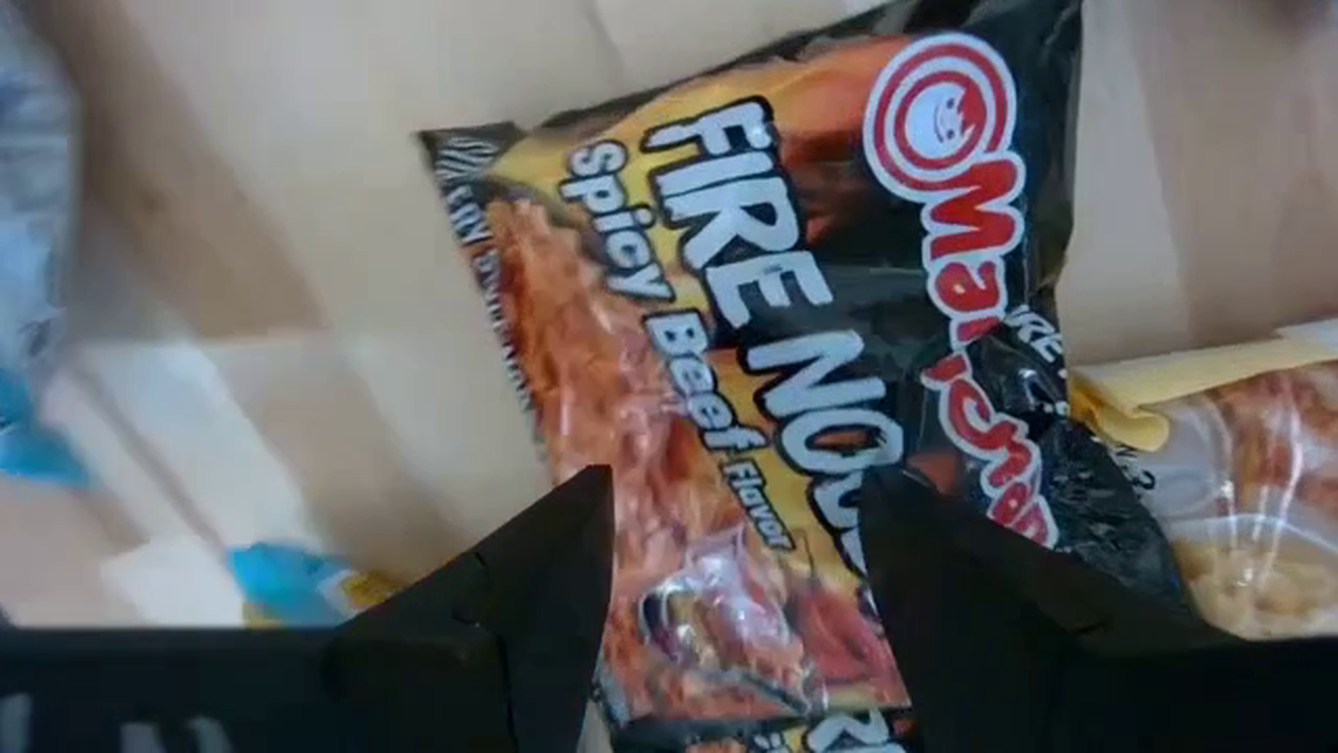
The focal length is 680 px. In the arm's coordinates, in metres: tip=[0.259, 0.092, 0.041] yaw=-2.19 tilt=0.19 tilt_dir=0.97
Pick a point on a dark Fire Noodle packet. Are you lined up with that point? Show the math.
Dark Fire Noodle packet: pixel (814, 358)
Spot straight below the gripper: (748, 485)
Gap right in the image ≈ 0.010 m
Gap up in the image ≈ 0.023 m
Image right, in the arm's axes = (cos(yaw), sin(yaw)) = (cos(-2.19), sin(-2.19)) = (-0.580, -0.814)
Image up, in the arm's axes = (-sin(yaw), cos(yaw)) = (0.814, -0.580)
Move = gap right × image right + gap up × image up = 0.010 × (-0.580, -0.814) + 0.023 × (0.814, -0.580) = (0.013, -0.021) m
New position = tip + move = (0.259, 0.092) + (0.013, -0.021) = (0.272, 0.071) m
Length of the move = √(0.013² + (-0.021)²) = 0.025 m
Lined up (within 0.02 m)? 0.025 ≥ 0.02, so no
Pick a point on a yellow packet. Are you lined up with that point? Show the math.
Yellow packet: pixel (1255, 482)
Spot straight below the gripper: (748, 485)
Gap right in the image ≈ 0.084 m
Gap up in the image ≈ 0.001 m
Image right, in the arm's axes = (cos(yaw), sin(yaw)) = (cos(-2.19), sin(-2.19)) = (-0.580, -0.814)
Image up, in the arm's axes = (-sin(yaw), cos(yaw)) = (0.814, -0.580)
Move = gap right × image right + gap up × image up = 0.084 × (-0.580, -0.814) + 0.001 × (0.814, -0.580) = (-0.048, -0.069) m
New position = tip + move = (0.259, 0.092) + (-0.048, -0.069) = (0.211, 0.023) m
Length of the move = √((-0.048)² + (-0.069)²) = 0.084 m
Lined up (within 0.02 m)? 0.084 ≥ 0.02, so no
